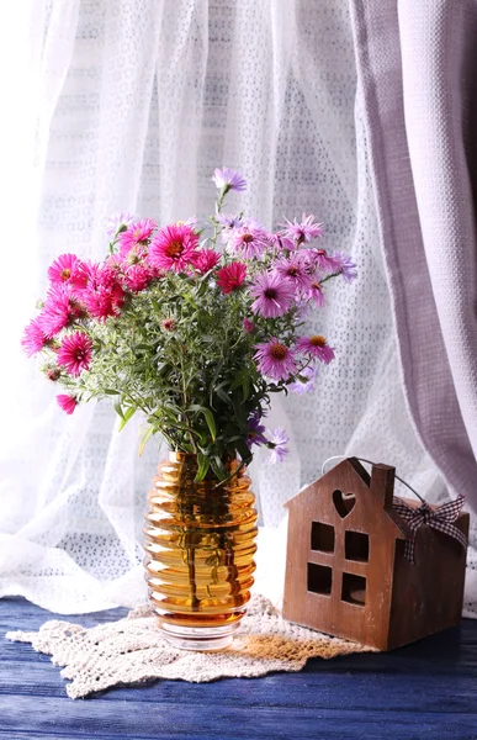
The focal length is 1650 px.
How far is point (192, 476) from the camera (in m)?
1.69
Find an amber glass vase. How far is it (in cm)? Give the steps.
Position in the image: (200, 551)
Endpoints: (192, 455), (200, 648)
Size in pixels = √((200 - 192)² + (648 - 455)²) = 193 px
Physical size ≈ 19.8 cm
Depth = focal length · physical size / size in pixels = 1650 · 19.8 / 193 = 169.3 cm
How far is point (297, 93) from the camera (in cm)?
204.2
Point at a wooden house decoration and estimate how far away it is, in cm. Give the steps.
Position in the image: (367, 561)
Endpoints: (291, 500), (449, 625)
Size in pixels = √((449 - 291)² + (625 - 500)²) = 201 px
Physical size ≈ 21.9 cm
Depth = focal length · physical size / size in pixels = 1650 · 21.9 / 201 = 179.8 cm
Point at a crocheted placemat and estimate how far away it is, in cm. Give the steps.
Position in the image: (165, 661)
Endpoints: (10, 639), (370, 649)
Size in pixels = √((370 - 10)² + (649 - 639)²) = 360 px
Physical size ≈ 37.9 cm
Depth = focal length · physical size / size in pixels = 1650 · 37.9 / 360 = 173.7 cm
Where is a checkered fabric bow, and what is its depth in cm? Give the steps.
Position in the image: (430, 519)
Endpoints: (406, 523), (457, 517)
Size in pixels = √((457 - 406)² + (523 - 517)²) = 51 px
Physical size ≈ 5.7 cm
Depth = focal length · physical size / size in pixels = 1650 · 5.7 / 51 = 184.4 cm
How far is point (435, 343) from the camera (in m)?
1.98
